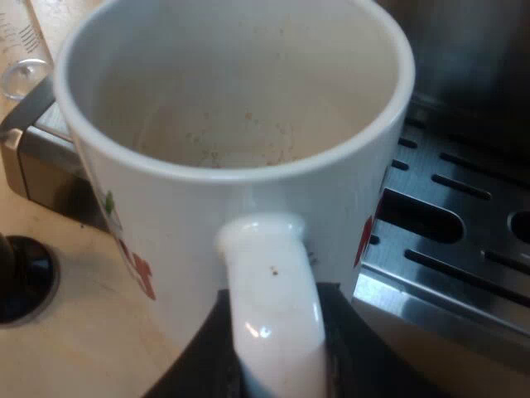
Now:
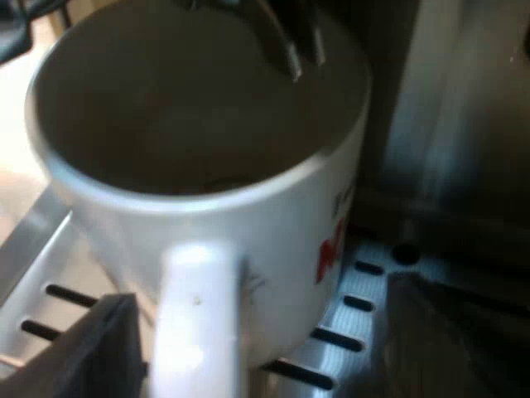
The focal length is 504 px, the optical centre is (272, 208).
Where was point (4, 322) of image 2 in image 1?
[57, 110]
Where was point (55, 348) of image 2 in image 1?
on the gripper
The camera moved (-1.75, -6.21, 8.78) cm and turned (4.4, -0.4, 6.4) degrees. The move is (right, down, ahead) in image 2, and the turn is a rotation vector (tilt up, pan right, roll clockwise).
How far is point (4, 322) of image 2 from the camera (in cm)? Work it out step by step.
In image 1: (57, 110)
Lens distortion: small
With the camera's turn undone = (57, 110) rotated by (-4.4, 0.4, -6.4) degrees = (56, 174)
Disparity in y = 174 − 322 = -148 px
Pixels from centre = 174 − 208 = -34 px
Depth = (focal length × move down − pixels from centre × move ahead) / disparity = (504 × (-6.21) − (-34) × 8.78) / (-148) = (-3129.84 − (-298.52)) / (-148) = -2831.32 / (-148) = 19.1 cm
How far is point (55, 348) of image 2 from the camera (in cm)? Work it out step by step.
In image 1: it moves with the camera, so can't triangulate
Depth ≈ 8.8 cm
